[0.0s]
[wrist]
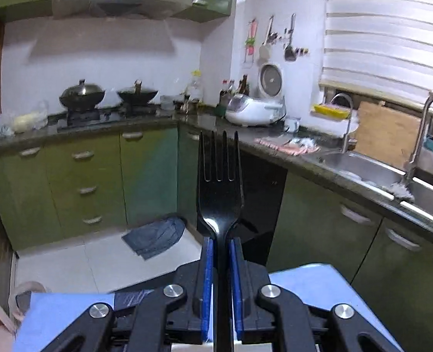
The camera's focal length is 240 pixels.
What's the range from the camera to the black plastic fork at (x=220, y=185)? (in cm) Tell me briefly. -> Roughly 13.7 centimetres from the viewpoint.
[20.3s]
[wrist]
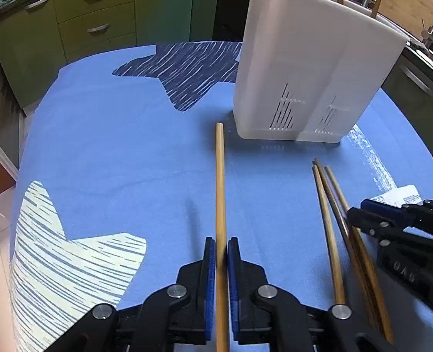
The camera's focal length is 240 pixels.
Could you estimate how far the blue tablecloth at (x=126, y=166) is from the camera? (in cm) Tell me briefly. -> Depth: 21.4 centimetres.
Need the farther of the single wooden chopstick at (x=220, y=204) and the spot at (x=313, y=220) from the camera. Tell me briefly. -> Farther: the spot at (x=313, y=220)
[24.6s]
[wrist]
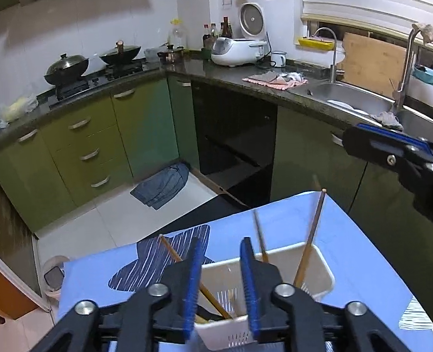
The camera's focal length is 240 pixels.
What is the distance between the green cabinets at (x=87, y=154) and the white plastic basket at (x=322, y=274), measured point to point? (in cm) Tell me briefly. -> Somewhere around 148.0 centimetres.
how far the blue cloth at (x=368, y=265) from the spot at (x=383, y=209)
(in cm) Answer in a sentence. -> I get 43.7 centimetres.
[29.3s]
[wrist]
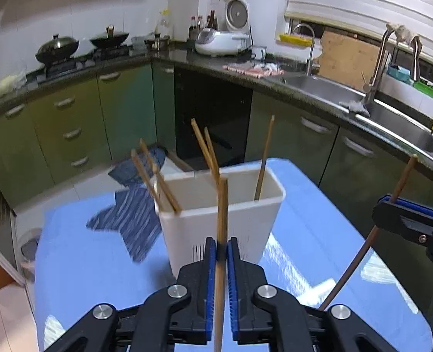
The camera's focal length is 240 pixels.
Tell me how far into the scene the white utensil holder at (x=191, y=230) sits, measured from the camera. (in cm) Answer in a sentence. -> It's 25.1 centimetres away.
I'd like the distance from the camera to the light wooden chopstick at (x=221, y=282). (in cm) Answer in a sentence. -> The camera is 13.2 centimetres from the light wooden chopstick at (x=221, y=282).
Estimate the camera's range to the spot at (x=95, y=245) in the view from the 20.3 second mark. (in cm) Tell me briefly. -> 16.8 centimetres from the camera.
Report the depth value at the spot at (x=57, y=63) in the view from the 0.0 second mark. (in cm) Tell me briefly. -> 131.9 centimetres or so.
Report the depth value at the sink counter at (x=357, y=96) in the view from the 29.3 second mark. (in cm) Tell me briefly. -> About 94.7 centimetres from the camera.
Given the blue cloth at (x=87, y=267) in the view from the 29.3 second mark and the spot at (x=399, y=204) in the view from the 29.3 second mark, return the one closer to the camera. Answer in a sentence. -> The closer one is the spot at (x=399, y=204) in the view from the 29.3 second mark.
